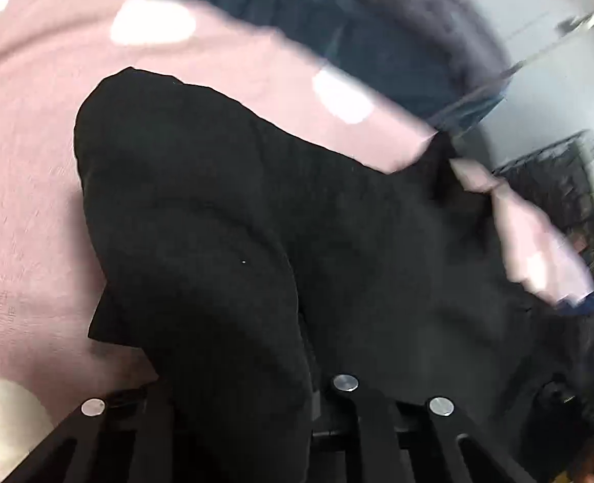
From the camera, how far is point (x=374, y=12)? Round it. I'd say 54 centimetres.
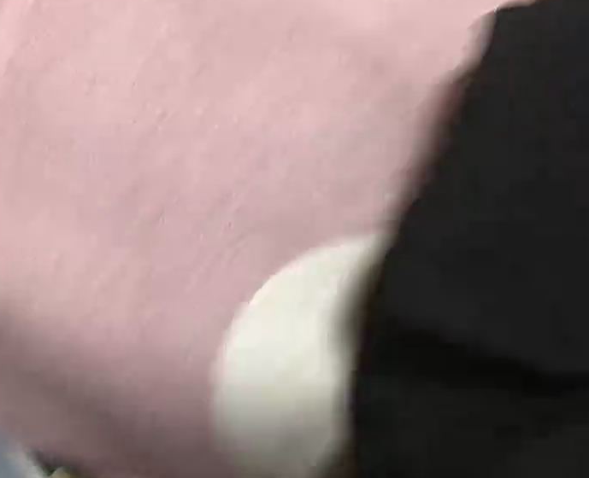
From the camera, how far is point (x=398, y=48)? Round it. I'd say 14 centimetres.
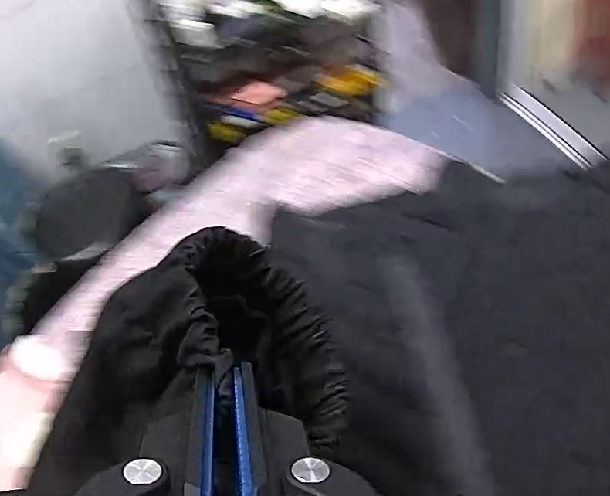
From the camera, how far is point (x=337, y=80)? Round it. I'd say 78 centimetres.
